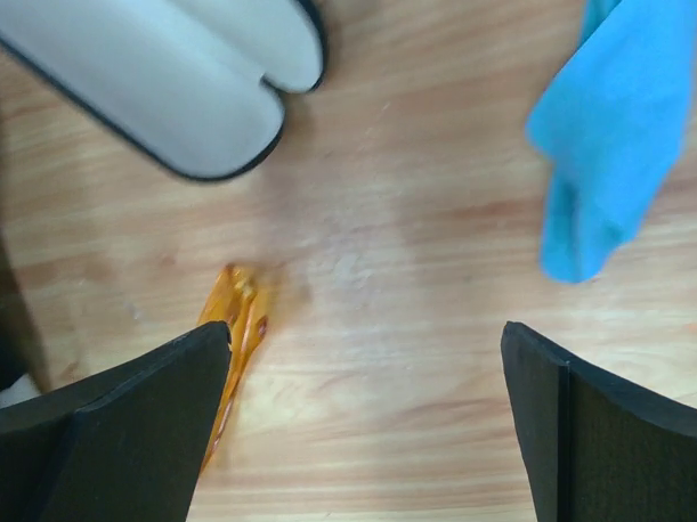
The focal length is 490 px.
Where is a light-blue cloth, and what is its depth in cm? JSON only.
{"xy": [612, 127], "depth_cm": 18.1}
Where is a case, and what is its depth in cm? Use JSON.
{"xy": [161, 86], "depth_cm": 20.7}
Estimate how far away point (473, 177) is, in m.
0.21
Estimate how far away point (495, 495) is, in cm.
24.7
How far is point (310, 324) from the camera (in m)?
0.25
